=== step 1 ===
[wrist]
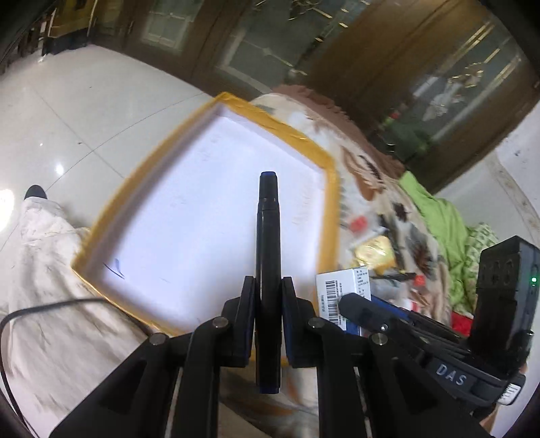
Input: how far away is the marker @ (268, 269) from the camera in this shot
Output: 11.8 centimeters
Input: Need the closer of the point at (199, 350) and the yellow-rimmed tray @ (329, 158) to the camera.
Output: the point at (199, 350)
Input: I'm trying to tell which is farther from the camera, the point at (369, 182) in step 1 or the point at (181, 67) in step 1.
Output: the point at (181, 67) in step 1
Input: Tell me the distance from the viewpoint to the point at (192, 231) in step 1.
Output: 20.2 centimeters
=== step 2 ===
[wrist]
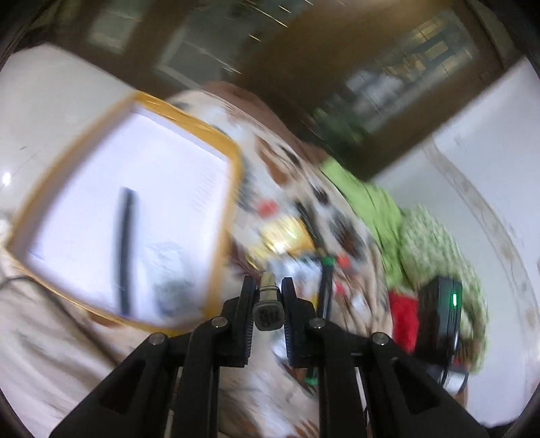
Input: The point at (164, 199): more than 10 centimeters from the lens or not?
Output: yes
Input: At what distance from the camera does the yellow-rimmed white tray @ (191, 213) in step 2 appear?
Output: 27.0 centimeters
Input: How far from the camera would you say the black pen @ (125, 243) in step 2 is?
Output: 18.9 centimeters
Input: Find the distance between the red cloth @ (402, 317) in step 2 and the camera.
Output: 42.6 centimeters
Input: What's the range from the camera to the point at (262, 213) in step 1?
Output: 13.6 centimeters
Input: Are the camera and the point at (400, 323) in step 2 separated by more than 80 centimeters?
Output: no
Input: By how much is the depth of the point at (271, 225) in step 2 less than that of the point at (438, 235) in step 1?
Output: 15.1 centimeters
